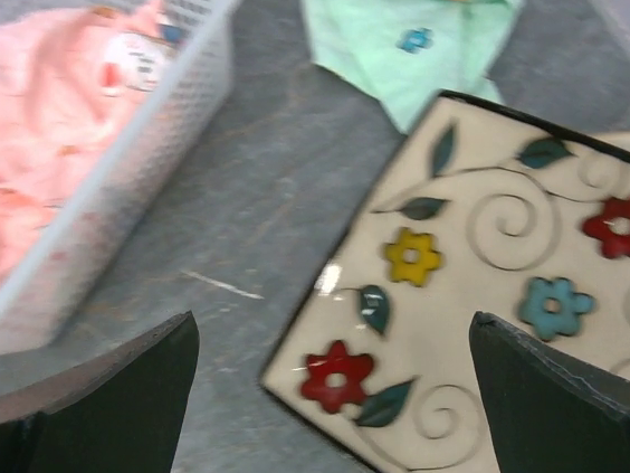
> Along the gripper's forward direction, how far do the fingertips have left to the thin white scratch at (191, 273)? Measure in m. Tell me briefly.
0.154 metres in the pointing direction.
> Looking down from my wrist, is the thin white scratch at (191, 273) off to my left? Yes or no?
yes
